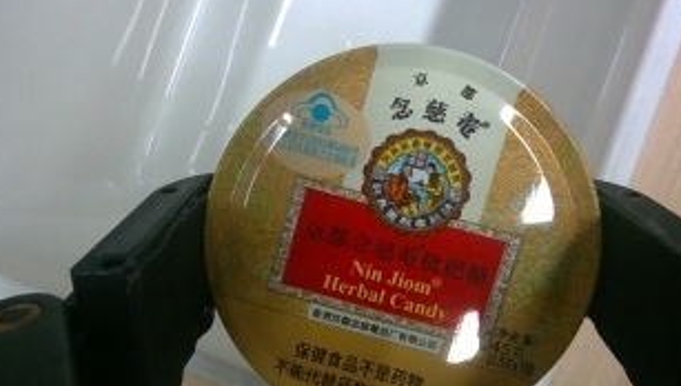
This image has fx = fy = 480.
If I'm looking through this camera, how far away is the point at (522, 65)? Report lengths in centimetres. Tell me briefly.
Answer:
I'd say 23.2 centimetres.
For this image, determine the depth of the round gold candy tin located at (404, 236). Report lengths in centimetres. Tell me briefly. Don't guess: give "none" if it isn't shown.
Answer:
It's 8.2 centimetres away.
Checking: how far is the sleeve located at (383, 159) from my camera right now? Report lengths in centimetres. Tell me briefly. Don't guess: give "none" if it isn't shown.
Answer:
none
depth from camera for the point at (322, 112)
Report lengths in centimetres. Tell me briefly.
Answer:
About 8.2 centimetres.
